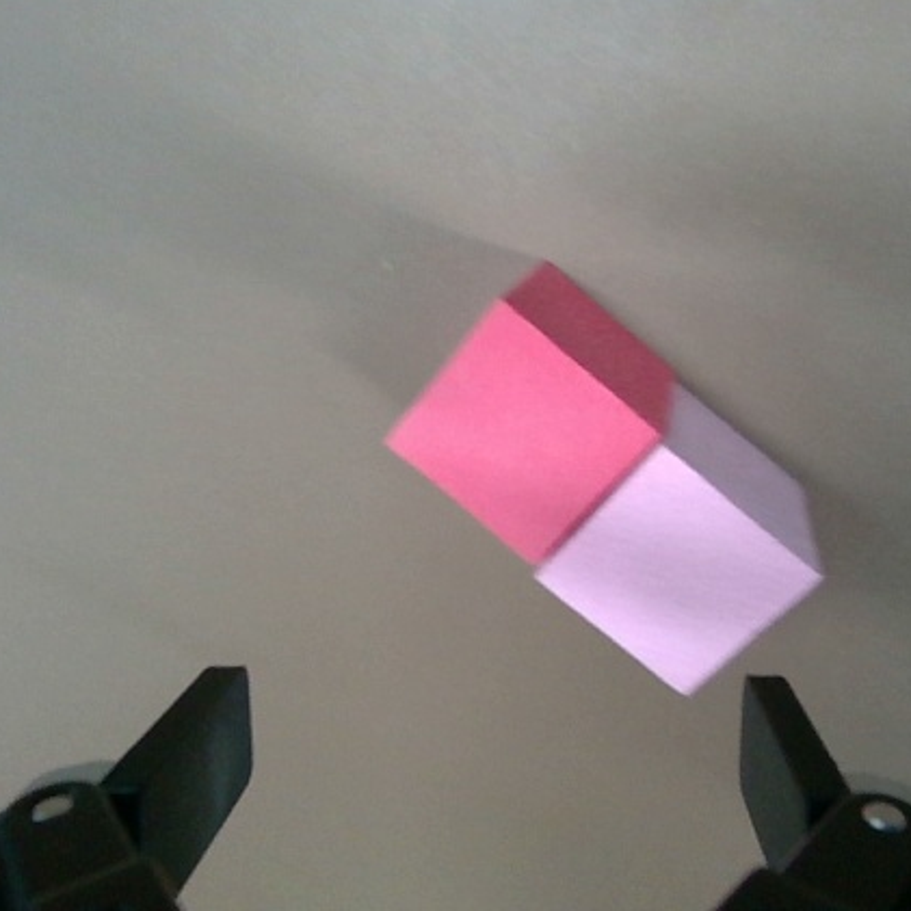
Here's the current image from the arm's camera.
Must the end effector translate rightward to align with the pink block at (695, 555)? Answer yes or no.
Yes.
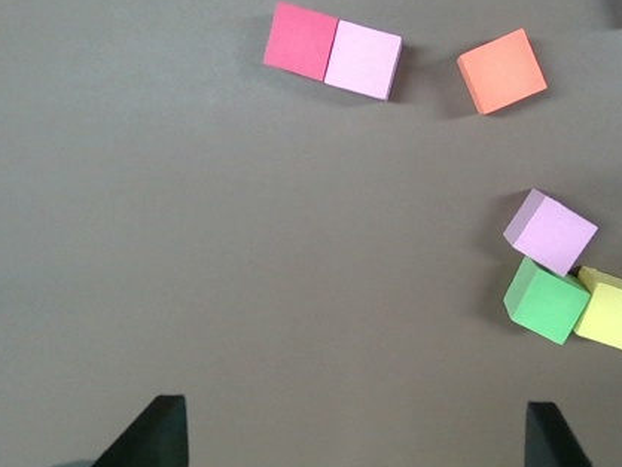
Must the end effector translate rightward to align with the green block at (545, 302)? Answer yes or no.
Yes.
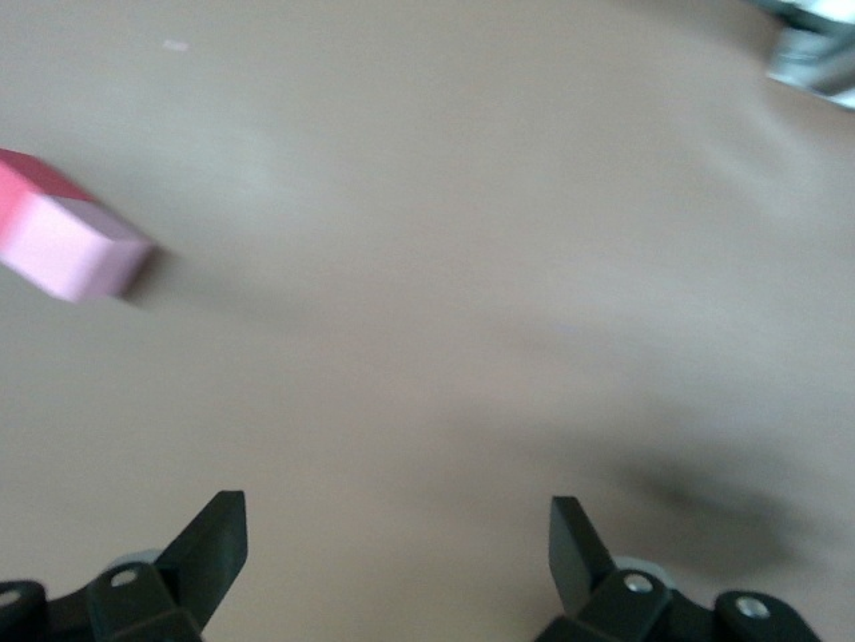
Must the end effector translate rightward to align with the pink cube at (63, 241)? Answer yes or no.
No.
